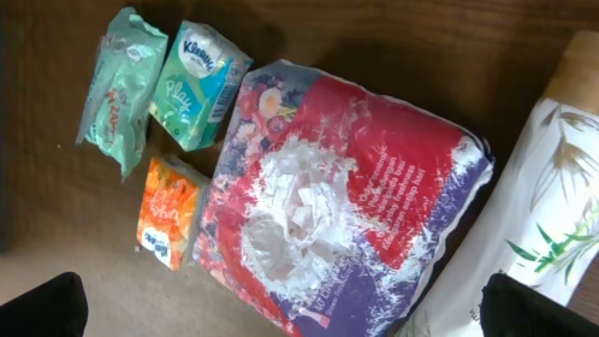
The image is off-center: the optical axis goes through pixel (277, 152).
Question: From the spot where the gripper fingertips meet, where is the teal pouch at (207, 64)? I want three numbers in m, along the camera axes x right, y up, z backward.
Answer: [-0.046, 0.093, -0.162]

